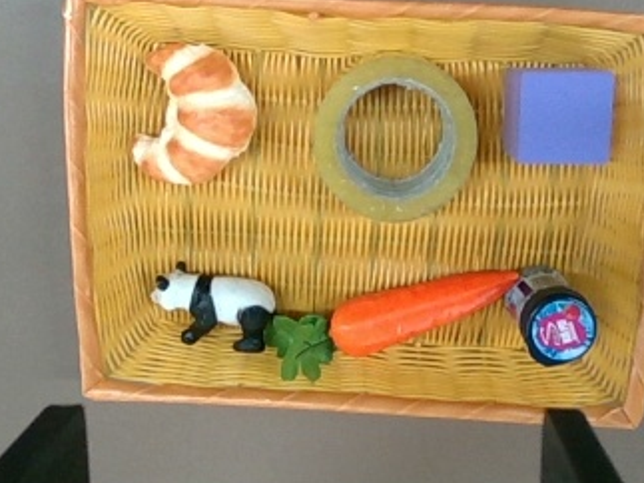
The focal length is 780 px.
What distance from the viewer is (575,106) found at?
48.7 centimetres

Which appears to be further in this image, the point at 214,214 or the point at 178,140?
the point at 214,214

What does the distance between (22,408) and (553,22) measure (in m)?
0.498

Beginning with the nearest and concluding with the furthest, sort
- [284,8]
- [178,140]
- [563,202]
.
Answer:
1. [284,8]
2. [178,140]
3. [563,202]

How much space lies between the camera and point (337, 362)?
0.580 m

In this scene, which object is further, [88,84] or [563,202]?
[563,202]

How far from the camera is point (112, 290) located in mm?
567

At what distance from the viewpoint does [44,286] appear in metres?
0.614

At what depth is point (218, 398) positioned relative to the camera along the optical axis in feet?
1.825

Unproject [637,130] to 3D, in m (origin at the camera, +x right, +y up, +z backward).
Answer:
(0.212, 0.074, -0.504)

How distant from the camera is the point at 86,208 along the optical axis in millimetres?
538

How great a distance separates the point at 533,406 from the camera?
1.805 feet

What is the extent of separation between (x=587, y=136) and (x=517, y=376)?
0.187 meters

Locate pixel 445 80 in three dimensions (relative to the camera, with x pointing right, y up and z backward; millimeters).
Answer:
(81, 106, -498)

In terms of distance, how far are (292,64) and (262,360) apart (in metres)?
0.216

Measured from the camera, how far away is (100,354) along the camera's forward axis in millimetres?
565

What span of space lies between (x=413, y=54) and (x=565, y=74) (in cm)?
11.1

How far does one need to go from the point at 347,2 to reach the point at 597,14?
0.160m

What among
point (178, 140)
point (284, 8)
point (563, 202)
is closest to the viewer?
point (284, 8)

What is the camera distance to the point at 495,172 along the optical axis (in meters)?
0.565

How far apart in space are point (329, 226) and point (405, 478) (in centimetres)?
21.4

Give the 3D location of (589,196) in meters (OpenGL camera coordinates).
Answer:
(0.197, 0.033, -0.559)
